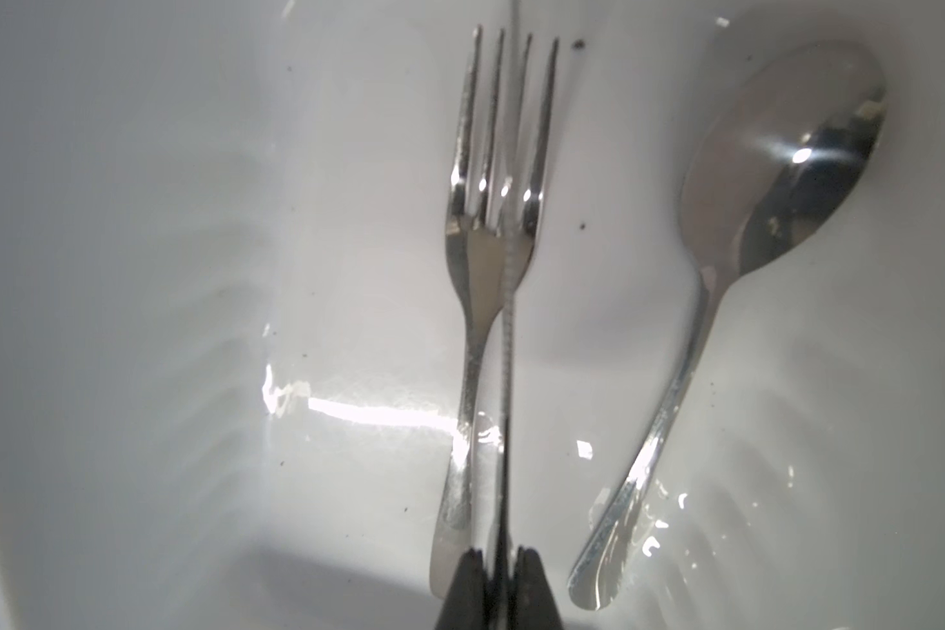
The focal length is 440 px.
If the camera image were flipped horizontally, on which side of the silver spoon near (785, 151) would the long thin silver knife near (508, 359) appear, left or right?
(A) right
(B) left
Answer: (A) right
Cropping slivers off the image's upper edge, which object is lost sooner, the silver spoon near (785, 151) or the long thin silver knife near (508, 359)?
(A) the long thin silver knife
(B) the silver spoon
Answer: (B) the silver spoon
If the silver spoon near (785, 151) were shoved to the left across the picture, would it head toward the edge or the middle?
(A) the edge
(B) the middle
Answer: (B) the middle
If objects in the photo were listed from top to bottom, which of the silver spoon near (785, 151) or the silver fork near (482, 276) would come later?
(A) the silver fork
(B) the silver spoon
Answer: (A) the silver fork
